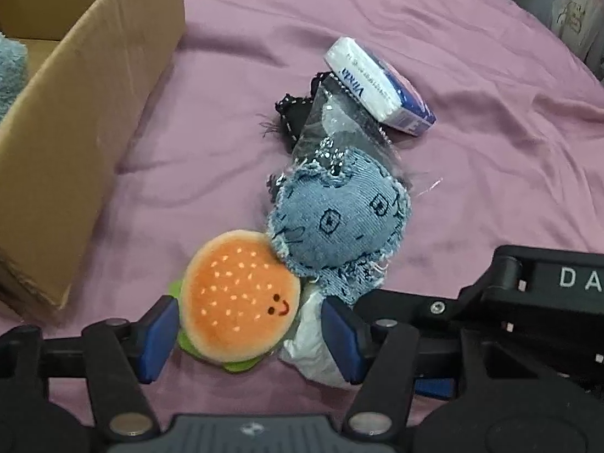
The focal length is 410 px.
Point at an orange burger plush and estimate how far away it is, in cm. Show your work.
Pixel: (236, 292)
Edges: (214, 364), (262, 232)
Size in the image = sqrt((262 - 214)^2 + (364 - 232)^2) = 140 px
Physical size: about 5.6 cm
Depth = focal length * physical size / size in the image = 410 * 5.6 / 140 = 16.4 cm
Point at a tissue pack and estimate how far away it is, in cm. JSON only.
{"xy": [376, 87], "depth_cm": 19.1}
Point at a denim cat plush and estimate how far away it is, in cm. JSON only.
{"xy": [336, 217], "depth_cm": 15.7}
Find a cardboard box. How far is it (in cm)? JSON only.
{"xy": [80, 126], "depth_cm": 14.0}
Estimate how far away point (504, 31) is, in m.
0.34
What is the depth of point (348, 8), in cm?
30.5
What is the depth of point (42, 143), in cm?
11.5
